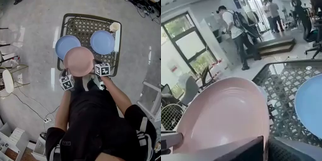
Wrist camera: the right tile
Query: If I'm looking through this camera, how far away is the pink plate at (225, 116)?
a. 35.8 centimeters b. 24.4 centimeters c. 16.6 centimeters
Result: c
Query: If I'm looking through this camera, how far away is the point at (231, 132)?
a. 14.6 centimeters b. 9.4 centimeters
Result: a
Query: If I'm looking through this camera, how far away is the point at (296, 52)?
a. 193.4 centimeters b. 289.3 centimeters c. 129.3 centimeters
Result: a
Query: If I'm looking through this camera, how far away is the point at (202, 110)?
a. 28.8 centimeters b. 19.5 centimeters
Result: b
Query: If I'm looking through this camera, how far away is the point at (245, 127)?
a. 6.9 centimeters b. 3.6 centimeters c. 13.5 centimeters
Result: c
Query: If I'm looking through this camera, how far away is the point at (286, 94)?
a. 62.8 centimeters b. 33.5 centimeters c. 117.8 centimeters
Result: b
